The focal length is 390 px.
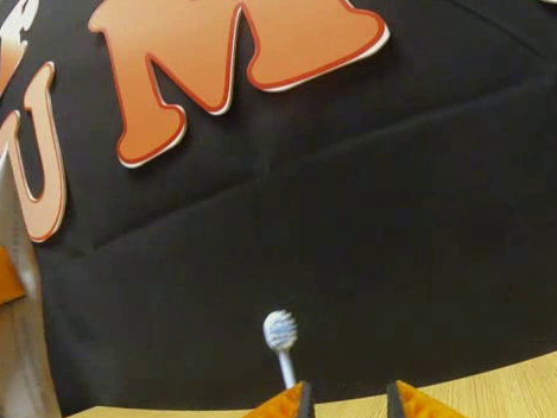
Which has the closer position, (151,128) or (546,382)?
(546,382)

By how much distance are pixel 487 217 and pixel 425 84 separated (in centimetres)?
15.7

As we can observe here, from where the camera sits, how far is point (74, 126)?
532mm

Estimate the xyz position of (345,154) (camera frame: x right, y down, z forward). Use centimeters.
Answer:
(6.5, -6.1, 37.0)

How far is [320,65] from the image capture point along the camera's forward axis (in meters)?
0.361

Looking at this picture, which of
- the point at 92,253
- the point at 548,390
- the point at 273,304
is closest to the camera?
the point at 548,390

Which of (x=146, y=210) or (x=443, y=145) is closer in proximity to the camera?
(x=443, y=145)

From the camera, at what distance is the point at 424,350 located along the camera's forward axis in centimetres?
36.2

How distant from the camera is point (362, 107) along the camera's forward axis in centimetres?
35.5

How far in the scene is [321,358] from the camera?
41.3 centimetres

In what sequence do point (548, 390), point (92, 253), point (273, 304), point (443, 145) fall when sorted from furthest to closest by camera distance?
1. point (92, 253)
2. point (273, 304)
3. point (443, 145)
4. point (548, 390)

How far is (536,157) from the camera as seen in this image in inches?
11.48

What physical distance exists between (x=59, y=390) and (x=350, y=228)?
0.888 metres

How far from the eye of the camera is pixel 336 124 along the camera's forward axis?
0.369 m

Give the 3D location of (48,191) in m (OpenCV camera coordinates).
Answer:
(-0.414, -0.040, 0.589)

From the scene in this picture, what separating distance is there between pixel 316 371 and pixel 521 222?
0.991ft

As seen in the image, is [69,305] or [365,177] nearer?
[365,177]

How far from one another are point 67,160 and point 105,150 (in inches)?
4.20

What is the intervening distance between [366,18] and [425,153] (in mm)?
170

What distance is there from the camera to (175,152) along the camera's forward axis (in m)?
0.454

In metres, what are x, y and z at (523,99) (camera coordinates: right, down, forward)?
(0.222, -0.122, 0.288)

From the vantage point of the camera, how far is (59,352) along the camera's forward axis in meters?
0.695

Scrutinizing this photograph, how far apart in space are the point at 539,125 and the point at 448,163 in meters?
0.101
